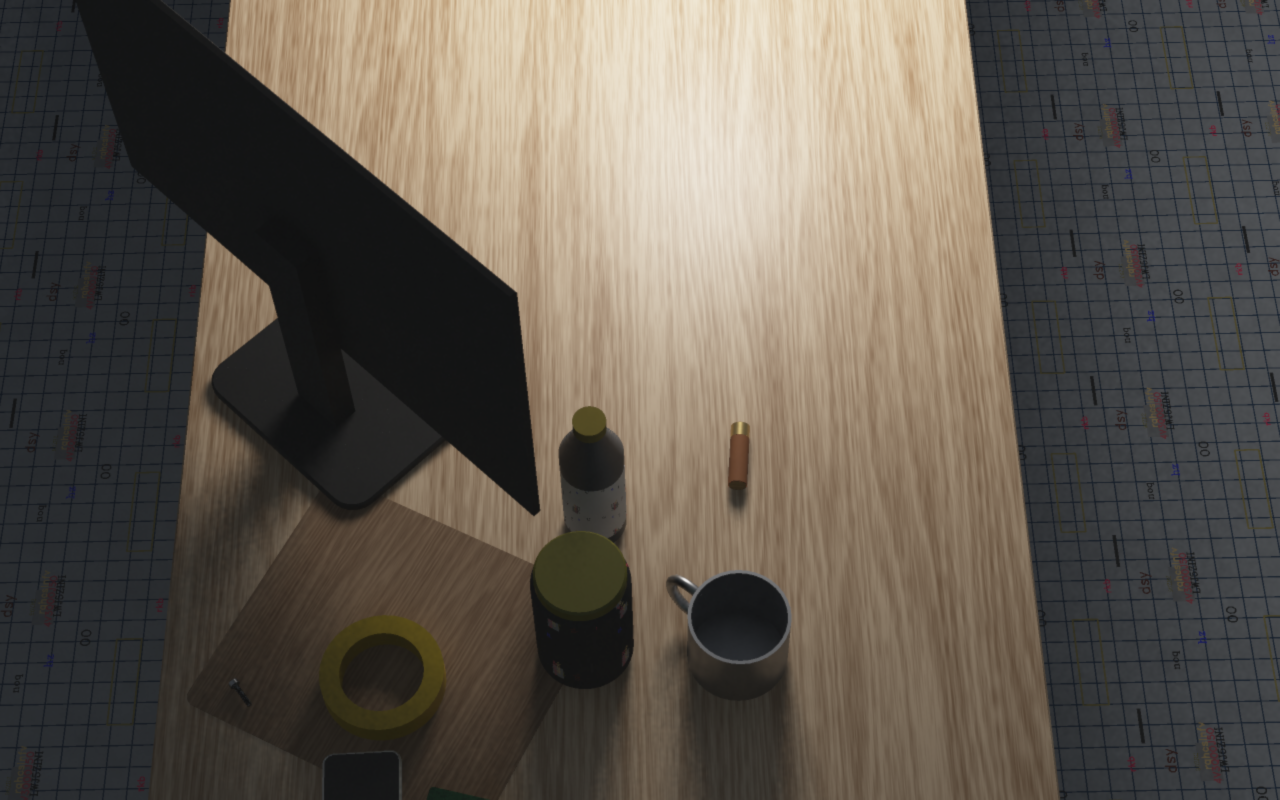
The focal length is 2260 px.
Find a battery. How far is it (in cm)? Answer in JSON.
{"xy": [739, 455], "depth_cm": 214.1}
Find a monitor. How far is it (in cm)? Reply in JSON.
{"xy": [322, 273], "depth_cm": 197.9}
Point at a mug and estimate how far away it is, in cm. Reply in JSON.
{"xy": [735, 632], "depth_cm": 206.1}
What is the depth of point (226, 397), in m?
2.191
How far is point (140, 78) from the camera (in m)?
2.005
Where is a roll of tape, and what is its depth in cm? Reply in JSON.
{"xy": [369, 638], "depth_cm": 204.6}
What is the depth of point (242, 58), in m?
2.424
